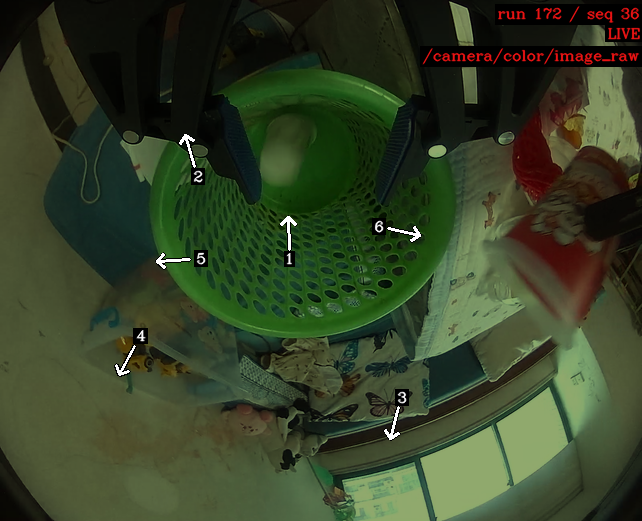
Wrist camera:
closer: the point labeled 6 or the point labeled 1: the point labeled 6
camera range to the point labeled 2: 0.064 m
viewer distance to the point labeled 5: 0.524 m
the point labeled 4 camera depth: 0.465 m
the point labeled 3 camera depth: 1.455 m
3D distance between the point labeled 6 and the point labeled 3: 1.868 m
